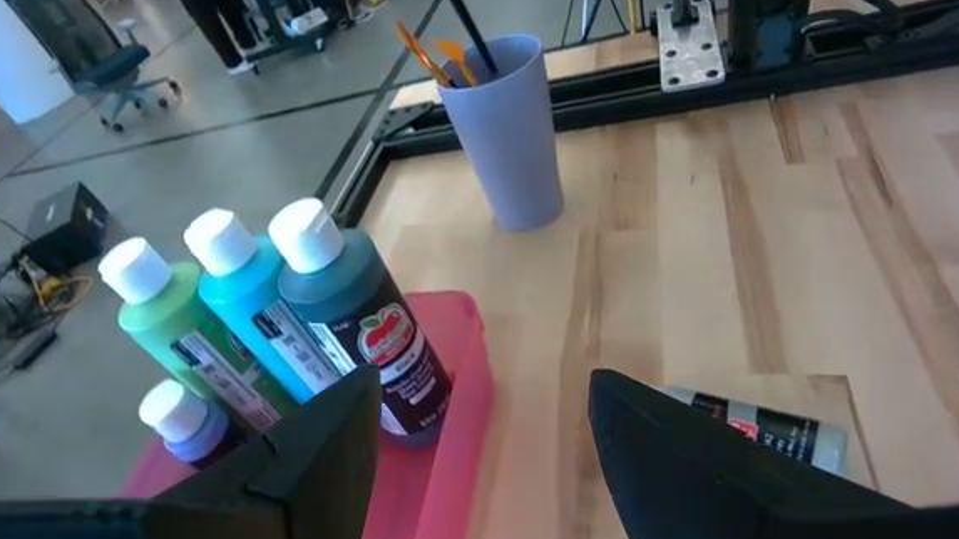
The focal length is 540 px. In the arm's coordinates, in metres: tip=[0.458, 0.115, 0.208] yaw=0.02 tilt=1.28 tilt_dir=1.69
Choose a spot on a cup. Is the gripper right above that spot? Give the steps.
Cup: at (507, 131)
Going straight down, the gripper lands: below the image
Offset right in the image ≈ 0.019 m
Offset up in the image ≈ 0.290 m
Image right, in the arm's axes = (cos(yaw), sin(yaw)) = (cos(0.02), sin(0.02)) = (1.000, 0.020)
Image up, in the arm's axes = (-sin(yaw), cos(yaw)) = (-0.020, 1.000)
Move = offset right · image right + offset up · image up = 0.019 · (1.000, 0.020) + 0.290 · (-0.020, 1.000) = (0.013, 0.290) m
Goal = tip + move = (0.458, 0.115) + (0.013, 0.290) = (0.471, 0.405) m
Length of the move = √(0.013² + 0.290²) = 0.290 m
Lined up (within 0.02 m)? 0.290 ≥ 0.02, so no
